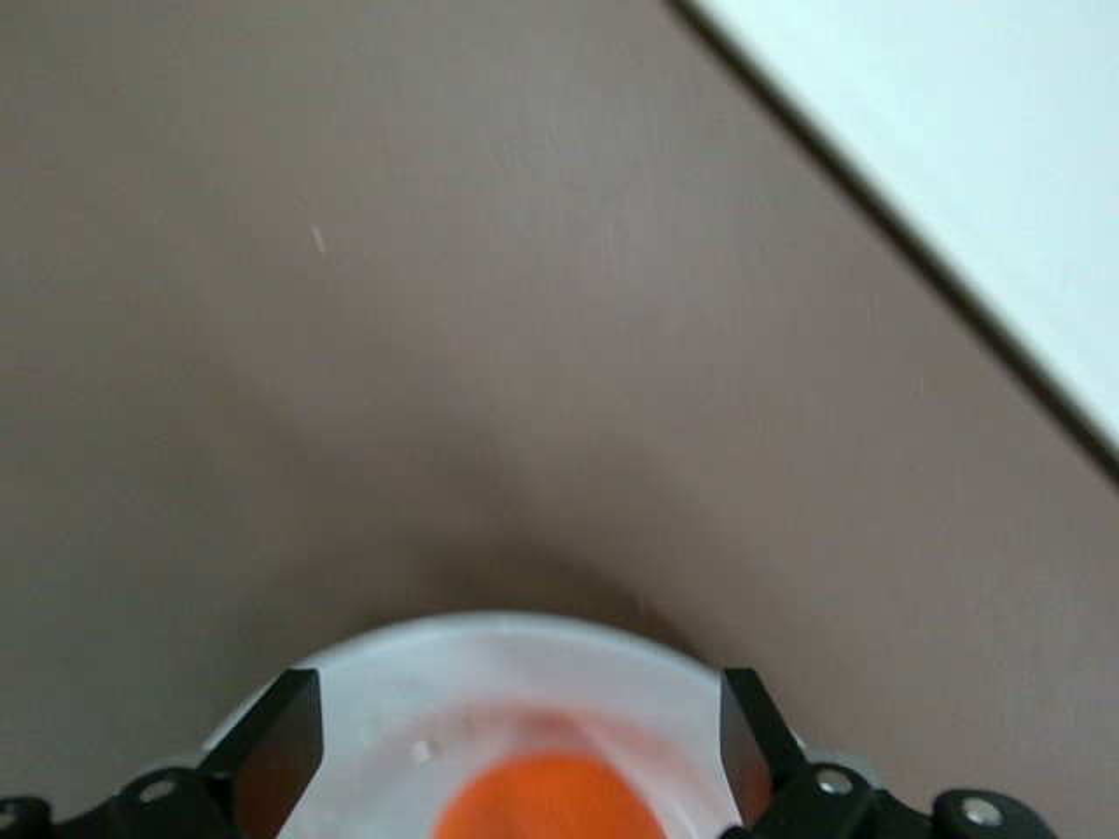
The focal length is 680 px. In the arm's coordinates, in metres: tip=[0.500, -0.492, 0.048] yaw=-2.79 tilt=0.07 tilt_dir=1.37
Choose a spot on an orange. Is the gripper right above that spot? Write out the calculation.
Orange: pixel (542, 801)
Going straight down, the gripper lands at: (540, 590)
Gap right in the picture ≈ 0.000 m
Gap up in the picture ≈ -0.068 m
Picture right, in the arm's axes = (cos(yaw), sin(yaw)) = (cos(-2.79), sin(-2.79)) = (-0.939, -0.344)
Picture up, in the arm's axes = (-sin(yaw), cos(yaw)) = (0.344, -0.939)
Move = gap right × picture right + gap up × picture up = 0.000 × (-0.939, -0.344) + (-0.068) × (0.344, -0.939) = (-0.023, 0.064) m
New position = tip + move = (0.500, -0.492) + (-0.023, 0.064) = (0.477, -0.428) m
Distance to move = √((-0.023)² + 0.064²) = 0.068 m
Lined up (within 0.02 m)? 0.068 ≥ 0.02, so no
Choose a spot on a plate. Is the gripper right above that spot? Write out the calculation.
Plate: pixel (506, 673)
Going straight down, the gripper lands at: (540, 590)
Gap right in the picture ≈ -0.010 m
Gap up in the picture ≈ -0.020 m
Picture right, in the arm's axes = (cos(yaw), sin(yaw)) = (cos(-2.79), sin(-2.79)) = (-0.939, -0.344)
Picture up, in the arm's axes = (-sin(yaw), cos(yaw)) = (0.344, -0.939)
Move = gap right × picture right + gap up × picture up = -0.010 × (-0.939, -0.344) + (-0.020) × (0.344, -0.939) = (0.003, 0.022) m
New position = tip + move = (0.500, -0.492) + (0.003, 0.022) = (0.503, -0.470) m
Distance to move = √(0.003² + 0.022²) = 0.022 m
Lined up (within 0.02 m)? 0.022 ≥ 0.02, so no
